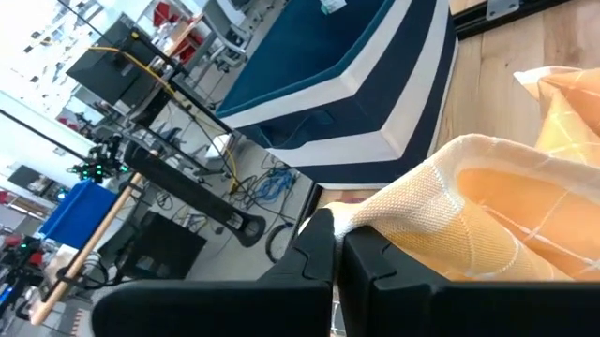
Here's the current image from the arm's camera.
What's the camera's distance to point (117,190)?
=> 85.4 in.
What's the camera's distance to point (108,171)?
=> 94.0 in.
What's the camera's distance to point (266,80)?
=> 21.1 in.
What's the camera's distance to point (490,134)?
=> 17.4 in.
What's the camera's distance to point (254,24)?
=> 144.1 in.
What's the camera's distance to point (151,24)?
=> 134.0 in.
